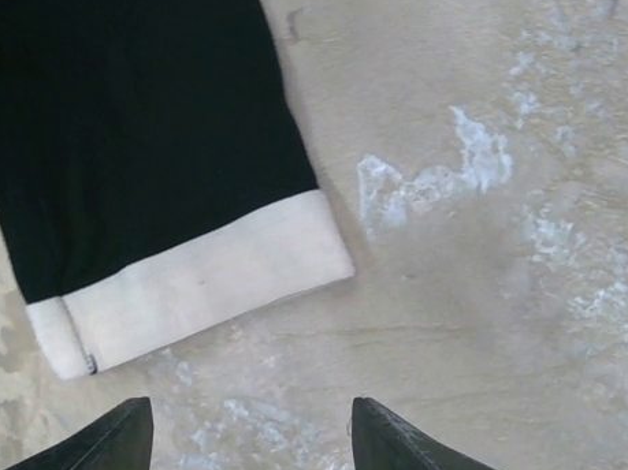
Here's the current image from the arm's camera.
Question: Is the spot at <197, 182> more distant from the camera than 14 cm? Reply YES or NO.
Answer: YES

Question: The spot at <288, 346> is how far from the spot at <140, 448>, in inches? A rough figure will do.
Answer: roughly 5 in

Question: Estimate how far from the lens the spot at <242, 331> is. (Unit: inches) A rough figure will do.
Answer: roughly 10 in

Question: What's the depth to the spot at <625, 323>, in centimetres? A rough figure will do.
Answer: roughly 22 cm

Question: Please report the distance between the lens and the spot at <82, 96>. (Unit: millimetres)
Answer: roughly 254 mm

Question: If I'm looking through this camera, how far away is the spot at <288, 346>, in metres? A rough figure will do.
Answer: roughly 0.24 m

